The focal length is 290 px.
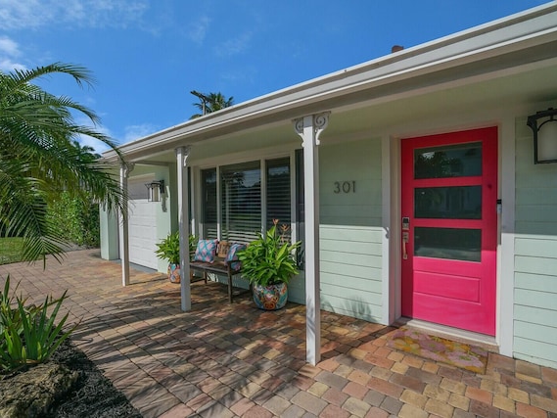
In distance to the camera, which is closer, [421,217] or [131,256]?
[421,217]

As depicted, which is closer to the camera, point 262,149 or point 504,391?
point 504,391

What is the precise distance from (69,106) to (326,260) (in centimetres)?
339

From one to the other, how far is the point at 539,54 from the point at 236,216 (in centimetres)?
432

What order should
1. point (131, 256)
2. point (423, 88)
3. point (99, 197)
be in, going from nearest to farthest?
point (423, 88) → point (99, 197) → point (131, 256)

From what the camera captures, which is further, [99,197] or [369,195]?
[369,195]

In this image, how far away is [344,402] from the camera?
2084 millimetres

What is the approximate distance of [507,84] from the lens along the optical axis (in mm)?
2107

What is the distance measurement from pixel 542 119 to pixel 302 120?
1986 mm

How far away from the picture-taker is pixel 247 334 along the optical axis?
3220 millimetres

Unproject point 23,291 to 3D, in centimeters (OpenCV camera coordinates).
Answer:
(-449, 145, 507)

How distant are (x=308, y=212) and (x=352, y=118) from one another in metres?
1.13

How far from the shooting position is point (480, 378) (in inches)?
92.6

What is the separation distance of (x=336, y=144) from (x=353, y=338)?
2319 mm

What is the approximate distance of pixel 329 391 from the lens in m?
2.23

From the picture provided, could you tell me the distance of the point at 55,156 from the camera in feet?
7.14

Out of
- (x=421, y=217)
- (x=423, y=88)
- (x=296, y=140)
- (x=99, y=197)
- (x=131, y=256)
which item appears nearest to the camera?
(x=423, y=88)

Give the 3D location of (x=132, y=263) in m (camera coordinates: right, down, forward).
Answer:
(-3.79, 1.42, 7.48)

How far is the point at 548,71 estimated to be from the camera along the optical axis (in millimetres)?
1899

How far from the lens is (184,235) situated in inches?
157

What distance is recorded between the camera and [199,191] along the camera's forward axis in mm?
5733

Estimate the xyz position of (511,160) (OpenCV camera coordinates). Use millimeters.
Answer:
(2117, -446, 2637)

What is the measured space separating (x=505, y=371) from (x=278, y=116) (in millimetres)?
2973
